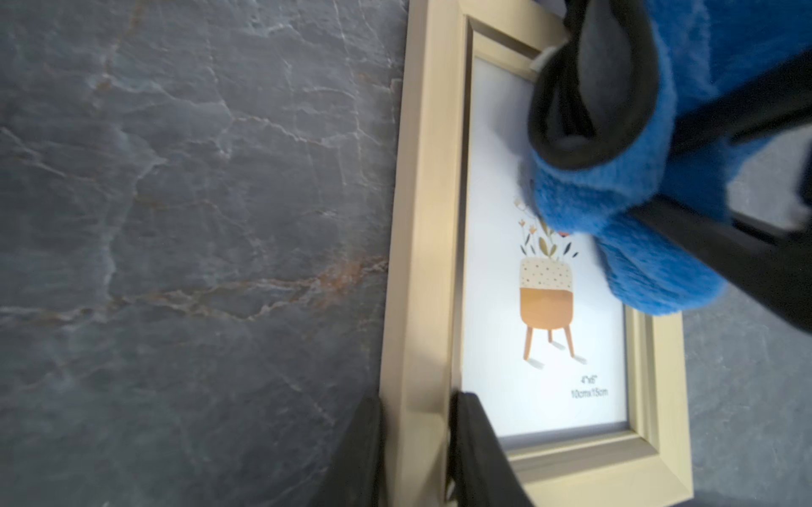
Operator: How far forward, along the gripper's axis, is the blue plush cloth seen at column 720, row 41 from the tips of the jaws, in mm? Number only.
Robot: 30
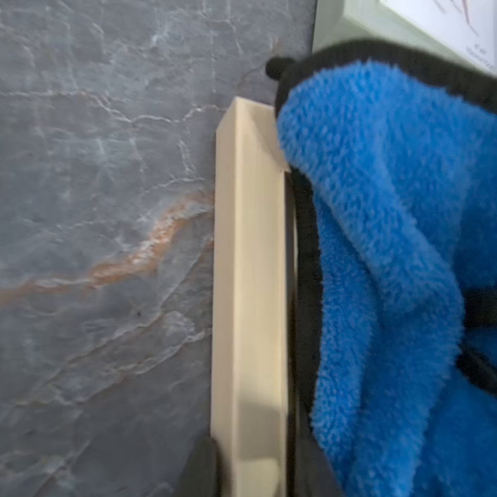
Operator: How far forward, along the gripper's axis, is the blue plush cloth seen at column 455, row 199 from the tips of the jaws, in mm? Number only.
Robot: 25
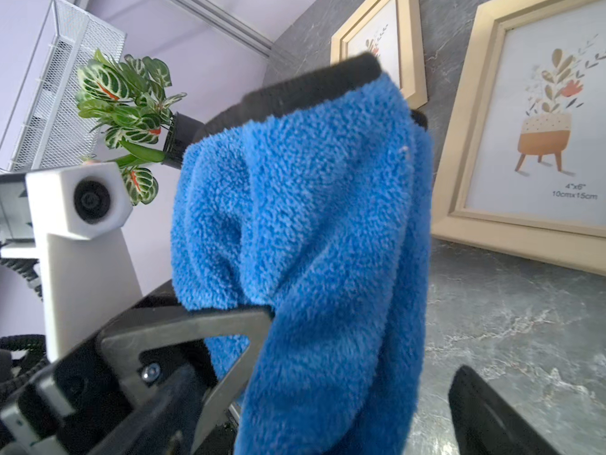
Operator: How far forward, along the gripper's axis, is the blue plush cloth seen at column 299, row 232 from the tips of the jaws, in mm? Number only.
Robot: 17
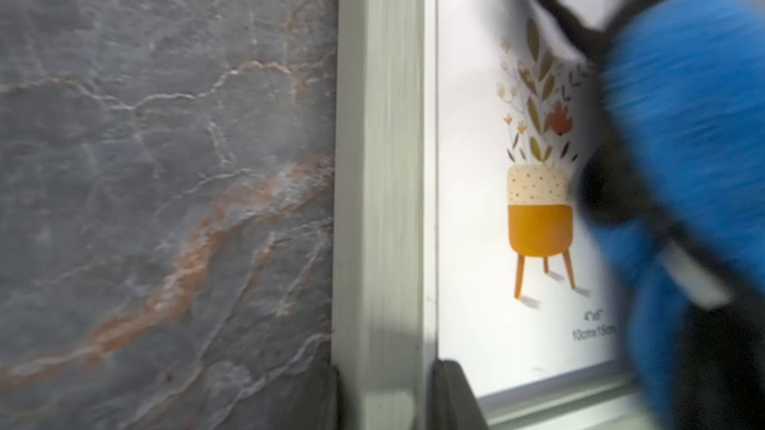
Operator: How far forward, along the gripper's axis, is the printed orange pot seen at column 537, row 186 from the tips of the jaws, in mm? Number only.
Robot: 53
